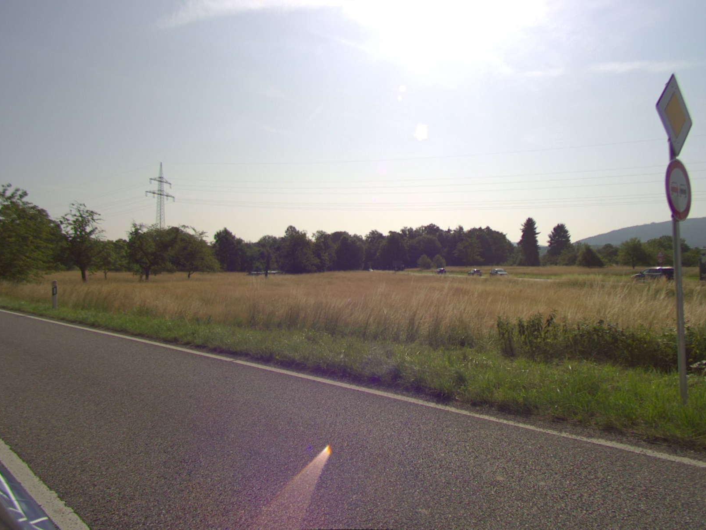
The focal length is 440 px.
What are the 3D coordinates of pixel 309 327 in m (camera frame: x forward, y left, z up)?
(8.97, 0.88, -1.24)

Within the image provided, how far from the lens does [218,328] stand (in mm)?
9117

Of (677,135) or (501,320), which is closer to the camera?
(677,135)

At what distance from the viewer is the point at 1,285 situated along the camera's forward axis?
76.1ft

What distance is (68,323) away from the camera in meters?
11.3

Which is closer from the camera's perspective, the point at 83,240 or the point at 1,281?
the point at 1,281

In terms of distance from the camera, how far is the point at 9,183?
92.0ft

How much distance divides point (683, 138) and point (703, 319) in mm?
3615

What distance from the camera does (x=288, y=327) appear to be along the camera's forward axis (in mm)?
9317

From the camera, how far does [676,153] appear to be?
13.9 ft

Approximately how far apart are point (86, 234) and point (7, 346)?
4025 cm

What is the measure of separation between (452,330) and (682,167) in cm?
451

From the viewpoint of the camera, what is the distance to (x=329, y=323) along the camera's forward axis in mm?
9247

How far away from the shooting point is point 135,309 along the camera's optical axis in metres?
13.2

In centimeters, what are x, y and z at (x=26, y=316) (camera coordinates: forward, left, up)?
(1284, 954, -145)

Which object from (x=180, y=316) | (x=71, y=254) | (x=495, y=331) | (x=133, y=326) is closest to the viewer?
(x=495, y=331)

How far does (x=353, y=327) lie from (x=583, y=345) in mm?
4438

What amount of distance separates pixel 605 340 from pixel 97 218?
48.2 m

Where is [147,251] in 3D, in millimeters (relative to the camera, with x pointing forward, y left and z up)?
(52174, 24362, 1576)

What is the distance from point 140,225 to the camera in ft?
164

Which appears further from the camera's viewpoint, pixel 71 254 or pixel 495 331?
pixel 71 254

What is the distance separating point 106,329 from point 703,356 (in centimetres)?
1117

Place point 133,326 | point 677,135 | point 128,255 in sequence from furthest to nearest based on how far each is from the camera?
point 128,255 > point 133,326 > point 677,135
